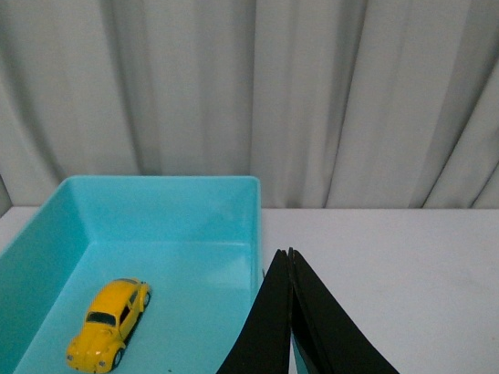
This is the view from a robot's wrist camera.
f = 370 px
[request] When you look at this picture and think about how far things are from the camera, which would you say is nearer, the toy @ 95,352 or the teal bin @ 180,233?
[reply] toy
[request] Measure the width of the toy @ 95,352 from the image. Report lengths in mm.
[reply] 46
